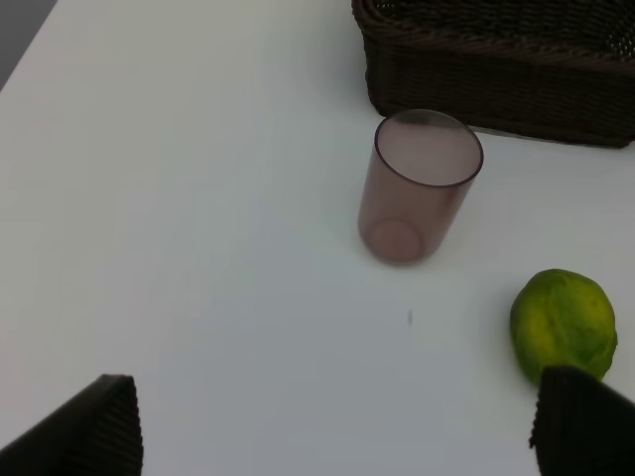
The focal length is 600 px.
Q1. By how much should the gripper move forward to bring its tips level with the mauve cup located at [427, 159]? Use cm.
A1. 29.2cm

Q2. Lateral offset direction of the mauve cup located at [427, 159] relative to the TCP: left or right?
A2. right

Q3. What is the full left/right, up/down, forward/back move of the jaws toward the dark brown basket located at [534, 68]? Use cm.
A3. right by 15.8cm; up by 1.7cm; forward by 37.1cm

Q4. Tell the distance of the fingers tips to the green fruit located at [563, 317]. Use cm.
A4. 27.6cm

